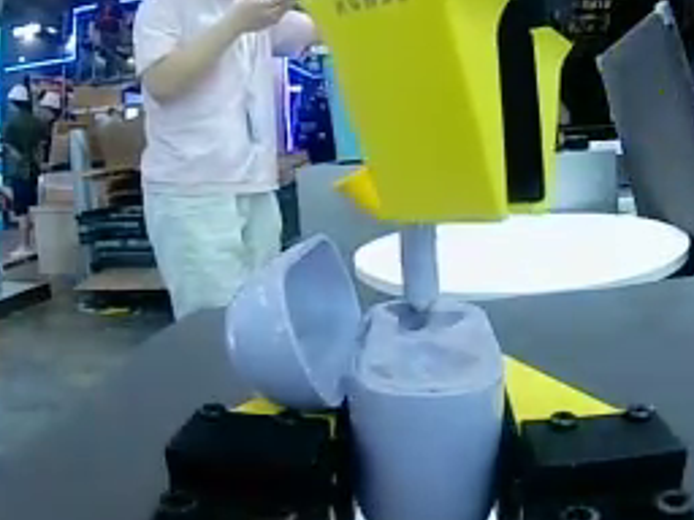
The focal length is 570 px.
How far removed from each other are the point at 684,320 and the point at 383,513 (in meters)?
0.516

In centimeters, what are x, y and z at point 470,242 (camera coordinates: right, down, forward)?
(24.3, -3.3, 111.7)

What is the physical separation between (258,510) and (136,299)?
3.400m

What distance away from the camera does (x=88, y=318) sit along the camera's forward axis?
2.976 meters

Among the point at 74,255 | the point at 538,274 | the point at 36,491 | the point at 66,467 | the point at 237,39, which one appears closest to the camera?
the point at 36,491

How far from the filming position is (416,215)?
9.0 cm

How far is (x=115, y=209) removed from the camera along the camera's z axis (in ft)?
10.615

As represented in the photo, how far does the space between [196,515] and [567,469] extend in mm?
54

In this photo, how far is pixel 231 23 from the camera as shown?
3.791 ft

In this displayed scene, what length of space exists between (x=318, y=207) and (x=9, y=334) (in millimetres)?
2186

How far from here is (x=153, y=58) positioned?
1206 millimetres

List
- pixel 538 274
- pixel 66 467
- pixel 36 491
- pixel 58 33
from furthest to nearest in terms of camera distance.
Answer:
1. pixel 58 33
2. pixel 538 274
3. pixel 66 467
4. pixel 36 491

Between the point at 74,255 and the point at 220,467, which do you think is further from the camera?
the point at 74,255

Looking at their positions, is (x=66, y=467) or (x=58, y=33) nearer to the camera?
(x=66, y=467)

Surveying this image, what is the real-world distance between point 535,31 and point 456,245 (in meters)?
1.025

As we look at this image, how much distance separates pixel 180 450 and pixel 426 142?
0.061 m

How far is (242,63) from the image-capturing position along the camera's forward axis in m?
1.286

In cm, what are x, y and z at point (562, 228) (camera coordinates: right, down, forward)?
(45.7, -5.7, 115.9)

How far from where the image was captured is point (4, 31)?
18.326 feet

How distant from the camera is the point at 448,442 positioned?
9.0 cm

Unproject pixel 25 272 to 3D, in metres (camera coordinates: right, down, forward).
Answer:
(-2.337, 0.195, 3.702)

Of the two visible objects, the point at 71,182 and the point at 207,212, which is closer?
the point at 207,212

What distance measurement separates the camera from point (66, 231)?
3.539 metres
